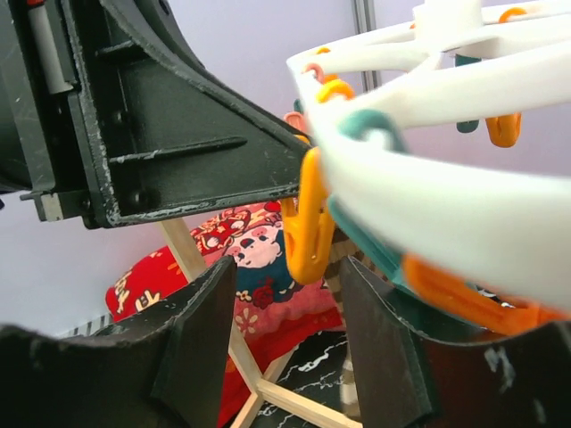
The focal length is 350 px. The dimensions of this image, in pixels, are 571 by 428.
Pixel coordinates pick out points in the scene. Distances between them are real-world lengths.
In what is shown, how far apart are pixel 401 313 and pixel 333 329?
0.530 metres

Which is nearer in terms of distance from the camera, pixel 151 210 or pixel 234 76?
pixel 151 210

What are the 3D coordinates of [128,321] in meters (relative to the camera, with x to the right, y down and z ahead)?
(-0.037, 0.024, 0.081)

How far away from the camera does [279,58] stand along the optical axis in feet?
2.209

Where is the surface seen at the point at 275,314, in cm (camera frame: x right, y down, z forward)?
(-2.1, 14.6, 52.7)

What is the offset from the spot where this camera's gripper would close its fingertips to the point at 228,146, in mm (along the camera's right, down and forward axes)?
(-20, -45, -21)

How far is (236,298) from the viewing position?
0.513m

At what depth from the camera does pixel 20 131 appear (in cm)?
12.0

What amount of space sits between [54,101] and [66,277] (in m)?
0.710

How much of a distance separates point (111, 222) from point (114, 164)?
0.84 inches

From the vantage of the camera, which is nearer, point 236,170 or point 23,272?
point 236,170

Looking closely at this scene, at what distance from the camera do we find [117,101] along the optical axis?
0.425 feet

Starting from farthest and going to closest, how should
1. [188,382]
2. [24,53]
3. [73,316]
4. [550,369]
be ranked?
1. [73,316]
2. [24,53]
3. [188,382]
4. [550,369]

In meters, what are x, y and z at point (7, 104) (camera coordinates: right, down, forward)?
(-0.104, -0.042, 0.128)

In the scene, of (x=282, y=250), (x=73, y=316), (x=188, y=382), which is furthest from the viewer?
(x=73, y=316)

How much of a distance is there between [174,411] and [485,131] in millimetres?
617

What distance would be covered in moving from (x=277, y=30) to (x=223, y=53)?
113mm

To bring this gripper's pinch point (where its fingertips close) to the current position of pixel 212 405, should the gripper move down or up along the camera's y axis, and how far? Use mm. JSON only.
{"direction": "down", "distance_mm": 39}

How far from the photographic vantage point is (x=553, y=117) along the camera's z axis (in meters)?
0.453

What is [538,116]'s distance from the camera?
471mm

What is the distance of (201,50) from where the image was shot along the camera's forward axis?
0.616 metres

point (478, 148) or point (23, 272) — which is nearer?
point (478, 148)

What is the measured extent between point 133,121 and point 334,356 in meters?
0.510

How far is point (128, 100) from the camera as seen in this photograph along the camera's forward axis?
0.133 meters

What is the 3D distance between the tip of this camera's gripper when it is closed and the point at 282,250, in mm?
412

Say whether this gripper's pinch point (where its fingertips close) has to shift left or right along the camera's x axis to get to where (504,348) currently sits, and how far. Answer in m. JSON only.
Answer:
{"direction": "right", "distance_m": 0.027}

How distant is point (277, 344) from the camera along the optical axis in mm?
545
